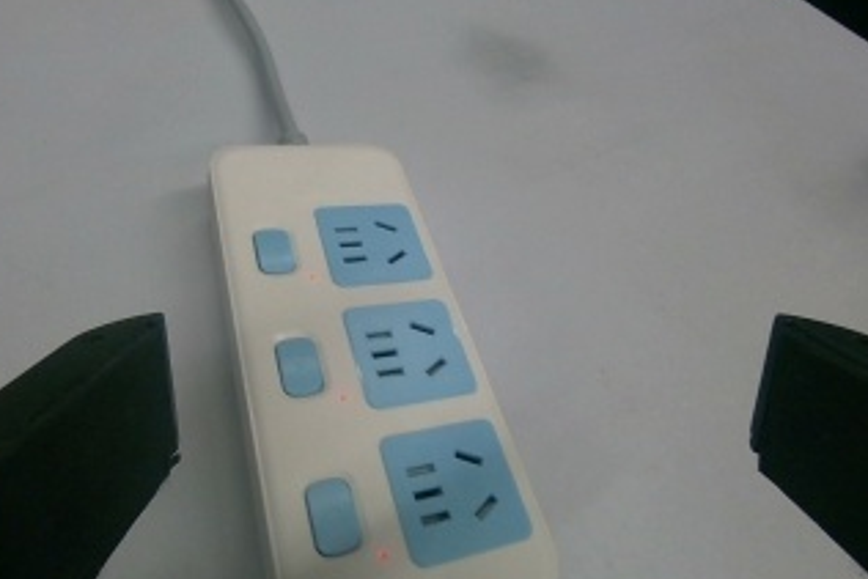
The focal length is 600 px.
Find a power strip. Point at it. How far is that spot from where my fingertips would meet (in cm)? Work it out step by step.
Where the fingertips would meet: at (460, 333), depth ≈ 11.4 cm
Power strip: at (407, 536), depth ≈ 15.2 cm
Forward = object depth - fingertip depth = 15.2 - 11.4 = 3.8 cm
Right of the fingertips ≈ -1.0 cm
Down from the fingertips ≈ 5.4 cm
Straight-line distance = √(forward² + right² + down²) = √(3.8² + (-1.0)² + 5.4²) = 6.7 cm
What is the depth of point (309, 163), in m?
0.218
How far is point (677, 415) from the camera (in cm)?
23.1
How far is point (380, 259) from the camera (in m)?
0.199
